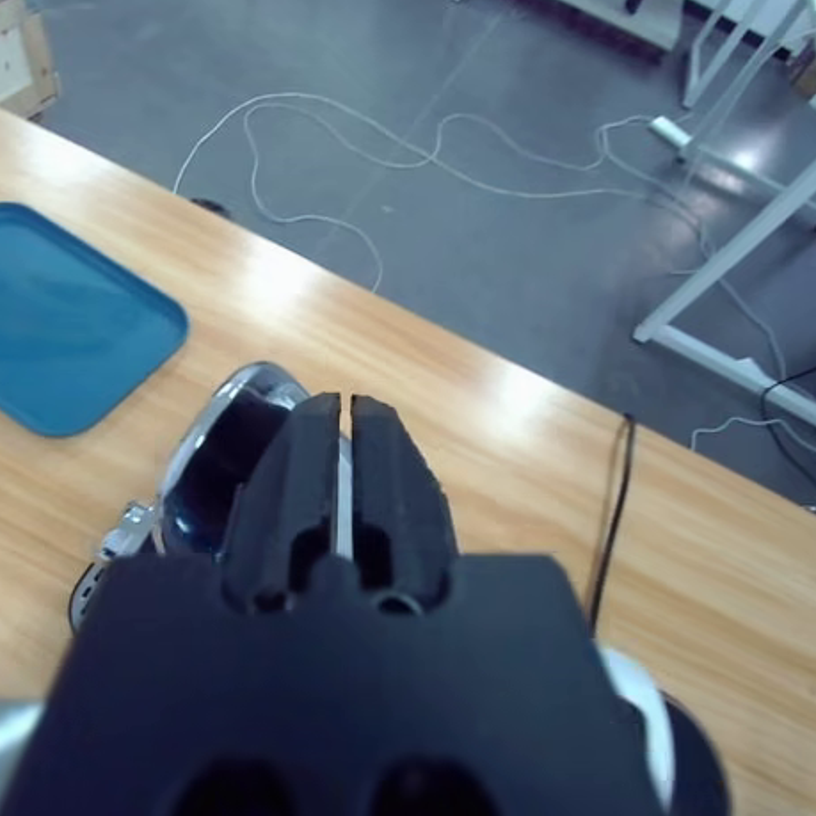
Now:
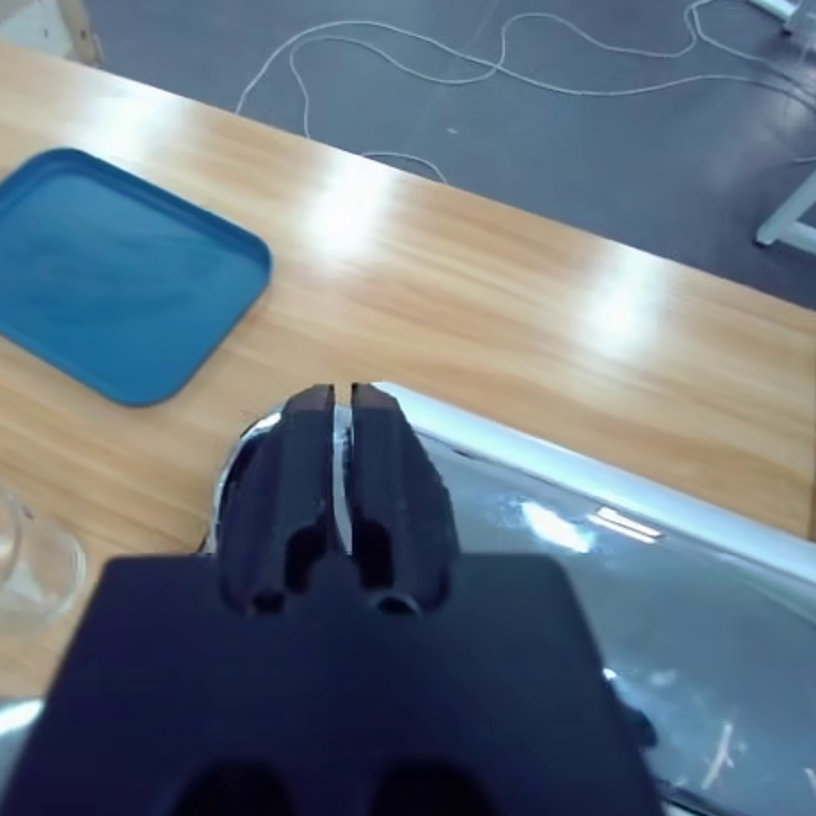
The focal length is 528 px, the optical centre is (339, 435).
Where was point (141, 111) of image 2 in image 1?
[89, 177]
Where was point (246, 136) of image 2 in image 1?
[180, 213]
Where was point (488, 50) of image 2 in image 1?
[424, 142]
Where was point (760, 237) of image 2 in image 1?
[636, 335]
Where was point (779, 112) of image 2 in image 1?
[665, 229]
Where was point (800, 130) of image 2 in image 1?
[681, 246]
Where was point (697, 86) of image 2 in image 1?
[598, 198]
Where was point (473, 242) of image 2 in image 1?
[360, 329]
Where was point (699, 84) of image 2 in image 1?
[600, 197]
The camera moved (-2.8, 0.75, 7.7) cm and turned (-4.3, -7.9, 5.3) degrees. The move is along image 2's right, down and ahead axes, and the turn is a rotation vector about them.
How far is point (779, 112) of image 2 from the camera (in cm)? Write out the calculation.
Match in image 1: (665, 229)
Lens distortion: too large to triangulate
Depth ≈ 169.8 cm
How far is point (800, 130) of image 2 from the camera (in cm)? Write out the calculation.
Match in image 1: (681, 246)
Lens distortion: too large to triangulate
Depth ≈ 166.7 cm
